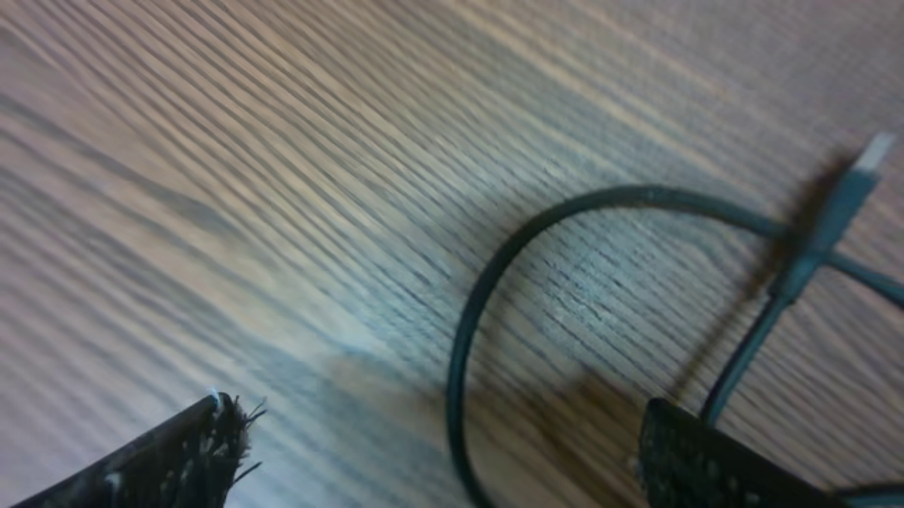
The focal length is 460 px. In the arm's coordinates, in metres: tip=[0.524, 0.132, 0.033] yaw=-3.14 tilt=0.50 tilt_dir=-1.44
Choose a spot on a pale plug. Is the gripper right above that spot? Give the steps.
Pale plug: pixel (865, 153)
Where the gripper would land: (457, 377)
Error right in the image ≈ 0.118 m
Error up in the image ≈ 0.067 m
Image right, in the arm's axes = (cos(yaw), sin(yaw)) = (cos(-3.14), sin(-3.14)) = (-1.000, -0.002)
Image up, in the arm's axes = (-sin(yaw), cos(yaw)) = (0.002, -1.000)
Move = error right × image right + error up × image up = 0.118 × (-1.000, -0.002) + 0.067 × (0.002, -1.000) = (-0.118, -0.067) m
New position = tip + move = (0.524, 0.132) + (-0.118, -0.067) = (0.406, 0.065) m
Distance to move = √((-0.118)² + (-0.067)²) = 0.136 m
Lined up (within 0.02 m)? 0.136 ≥ 0.02, so no
